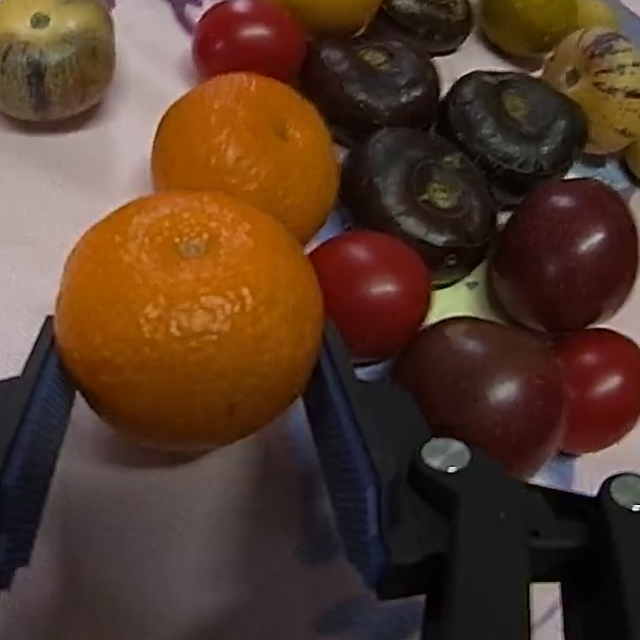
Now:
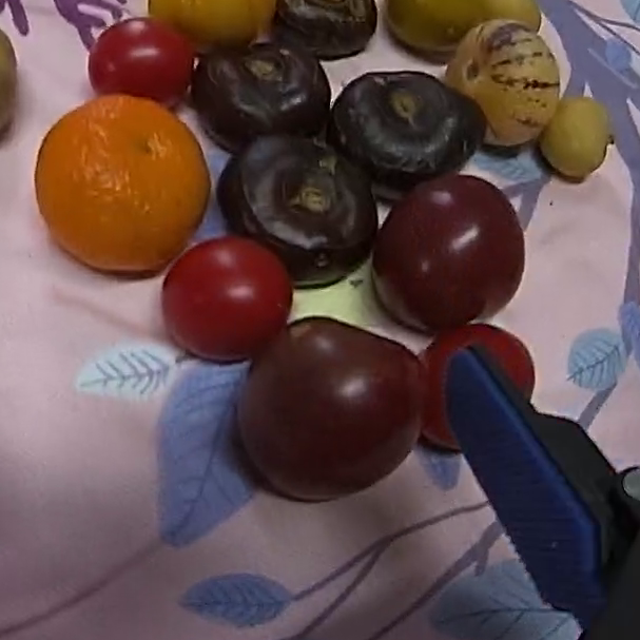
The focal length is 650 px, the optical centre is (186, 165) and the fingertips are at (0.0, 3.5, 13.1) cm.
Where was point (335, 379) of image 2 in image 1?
[490, 381]
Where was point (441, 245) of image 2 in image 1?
[568, 247]
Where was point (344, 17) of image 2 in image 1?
[445, 14]
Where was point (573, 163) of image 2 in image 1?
out of view
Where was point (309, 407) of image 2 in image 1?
[472, 411]
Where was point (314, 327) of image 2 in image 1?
[467, 326]
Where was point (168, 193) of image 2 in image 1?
[308, 183]
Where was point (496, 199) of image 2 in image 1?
[616, 204]
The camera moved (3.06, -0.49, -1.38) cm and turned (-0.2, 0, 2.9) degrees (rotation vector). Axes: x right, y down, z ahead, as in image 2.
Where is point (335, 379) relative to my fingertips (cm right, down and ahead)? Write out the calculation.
In image 1: (490, 381)
Lens distortion: too large to triangulate
Depth ≈ 11.8 cm
Right of the camera ≈ 2.9 cm
Down from the camera ≈ 4.1 cm
Offset = (right, down, depth) − fingertips = (2.9, 4.1, 11.8) − (0.0, 3.5, 13.1) = (2.9, 0.6, -1.3) cm
Between the fingers? maybe
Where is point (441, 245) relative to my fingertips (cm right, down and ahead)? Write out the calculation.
In image 1: (568, 247)
Lens distortion: too large to triangulate
Depth ≈ 14.4 cm
Right of the camera ≈ 6.0 cm
Down from the camera ≈ 1.9 cm
Offset = (right, down, depth) − fingertips = (6.0, 1.9, 14.4) − (0.0, 3.5, 13.1) = (6.0, -1.6, 1.3) cm
Between the fingers? no
